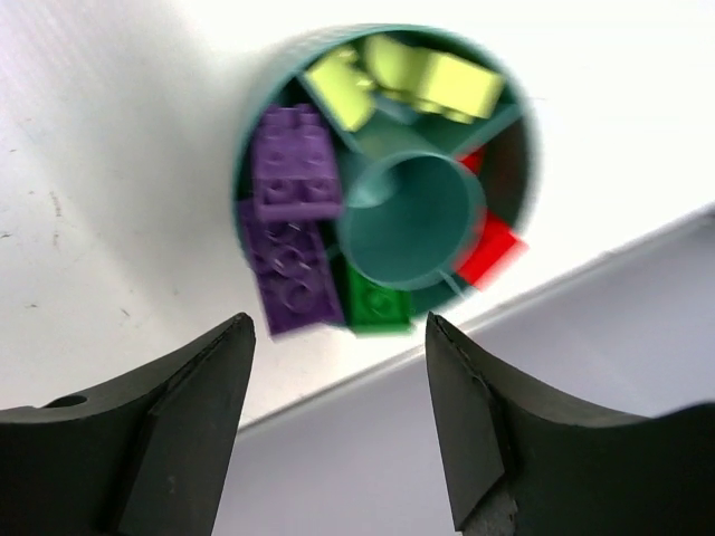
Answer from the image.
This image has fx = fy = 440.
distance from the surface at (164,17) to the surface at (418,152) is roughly 161 millimeters
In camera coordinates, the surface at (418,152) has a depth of 170 millimeters.
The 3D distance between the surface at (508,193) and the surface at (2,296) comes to 320 millimeters.
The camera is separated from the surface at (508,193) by 235 millimeters.
